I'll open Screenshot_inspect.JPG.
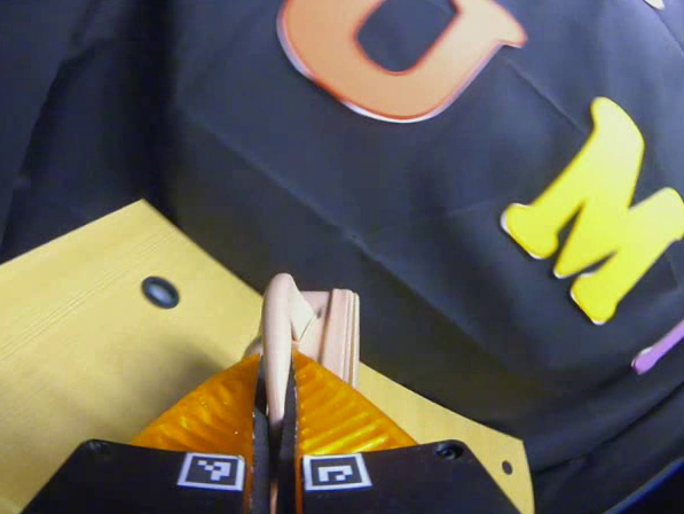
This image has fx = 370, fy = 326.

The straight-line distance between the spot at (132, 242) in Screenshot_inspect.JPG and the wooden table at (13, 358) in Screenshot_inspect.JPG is 8.9 inches.
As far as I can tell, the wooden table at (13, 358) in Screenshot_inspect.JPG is 7.0 inches from the camera.
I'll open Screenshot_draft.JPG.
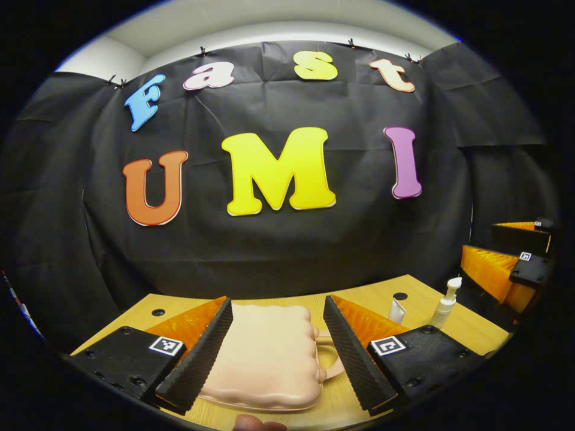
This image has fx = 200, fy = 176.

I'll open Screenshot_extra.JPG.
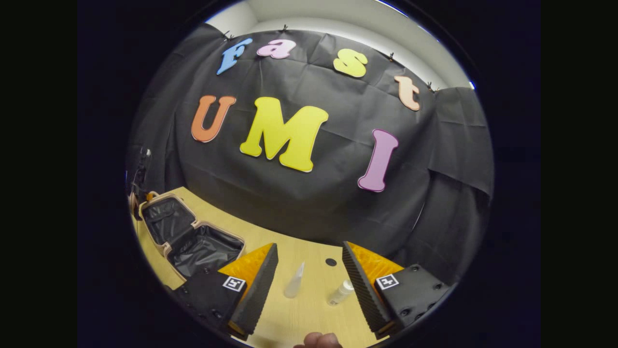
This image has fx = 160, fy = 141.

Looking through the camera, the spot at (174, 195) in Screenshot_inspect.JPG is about 17.1 inches away.
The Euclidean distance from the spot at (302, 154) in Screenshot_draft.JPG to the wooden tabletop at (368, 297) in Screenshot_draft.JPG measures 21.6 inches.
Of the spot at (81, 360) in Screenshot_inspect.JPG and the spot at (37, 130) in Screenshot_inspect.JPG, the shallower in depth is the spot at (81, 360) in Screenshot_inspect.JPG.
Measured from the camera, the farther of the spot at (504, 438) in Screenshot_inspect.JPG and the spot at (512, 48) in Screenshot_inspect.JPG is the spot at (504, 438) in Screenshot_inspect.JPG.
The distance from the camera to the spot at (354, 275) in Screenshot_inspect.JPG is 18.9 inches.
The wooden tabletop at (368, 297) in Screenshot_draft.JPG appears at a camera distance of 20.1 inches.
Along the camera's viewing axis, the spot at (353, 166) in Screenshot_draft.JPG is 22.7 inches out.
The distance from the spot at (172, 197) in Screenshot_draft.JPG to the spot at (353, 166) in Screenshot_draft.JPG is 23.6 inches.
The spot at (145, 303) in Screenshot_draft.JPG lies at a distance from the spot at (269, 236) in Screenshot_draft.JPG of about 20.1 inches.
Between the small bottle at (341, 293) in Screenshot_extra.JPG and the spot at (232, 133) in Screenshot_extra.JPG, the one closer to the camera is the small bottle at (341, 293) in Screenshot_extra.JPG.
